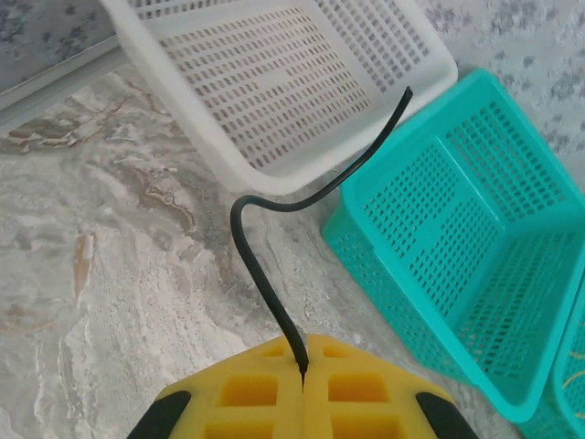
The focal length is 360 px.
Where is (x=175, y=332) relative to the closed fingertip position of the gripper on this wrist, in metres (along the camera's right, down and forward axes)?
(-0.100, 0.057, 0.200)

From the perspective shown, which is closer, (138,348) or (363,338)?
(138,348)

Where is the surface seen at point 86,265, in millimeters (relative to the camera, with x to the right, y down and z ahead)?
(-165, 36, 278)

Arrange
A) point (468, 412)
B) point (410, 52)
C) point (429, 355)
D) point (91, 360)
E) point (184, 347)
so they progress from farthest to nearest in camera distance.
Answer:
1. point (410, 52)
2. point (468, 412)
3. point (429, 355)
4. point (184, 347)
5. point (91, 360)

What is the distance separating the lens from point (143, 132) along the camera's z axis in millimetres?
336

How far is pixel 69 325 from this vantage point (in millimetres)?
261

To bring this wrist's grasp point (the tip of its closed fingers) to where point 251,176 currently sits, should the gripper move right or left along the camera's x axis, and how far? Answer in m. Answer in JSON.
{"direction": "left", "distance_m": 0.033}

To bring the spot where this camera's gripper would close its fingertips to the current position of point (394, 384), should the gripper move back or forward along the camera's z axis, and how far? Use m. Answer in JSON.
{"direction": "back", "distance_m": 0.027}

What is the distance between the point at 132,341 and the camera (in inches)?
10.87

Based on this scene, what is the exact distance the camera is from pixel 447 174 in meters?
0.524

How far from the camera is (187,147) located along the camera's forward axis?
352mm

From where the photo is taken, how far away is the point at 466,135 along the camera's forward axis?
51.6 cm

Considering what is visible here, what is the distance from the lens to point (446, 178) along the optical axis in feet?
1.703

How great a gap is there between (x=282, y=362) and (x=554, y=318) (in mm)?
397

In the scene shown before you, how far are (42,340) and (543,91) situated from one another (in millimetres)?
598

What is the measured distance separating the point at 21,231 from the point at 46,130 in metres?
0.090

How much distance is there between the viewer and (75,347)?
0.848 ft

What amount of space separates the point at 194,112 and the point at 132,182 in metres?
0.111

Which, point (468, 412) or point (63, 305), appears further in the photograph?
point (468, 412)

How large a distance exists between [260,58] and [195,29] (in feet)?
0.260

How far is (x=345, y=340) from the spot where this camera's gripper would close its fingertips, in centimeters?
28.6

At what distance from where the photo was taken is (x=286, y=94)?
1.402ft

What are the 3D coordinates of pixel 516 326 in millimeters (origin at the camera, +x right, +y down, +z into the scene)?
(236, 113, 380)

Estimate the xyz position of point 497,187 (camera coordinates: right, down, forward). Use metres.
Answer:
(0.297, -0.048, 0.528)

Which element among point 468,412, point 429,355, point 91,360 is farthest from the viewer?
point 468,412

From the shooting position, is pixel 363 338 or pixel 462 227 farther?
pixel 462 227

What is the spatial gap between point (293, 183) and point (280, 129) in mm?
158
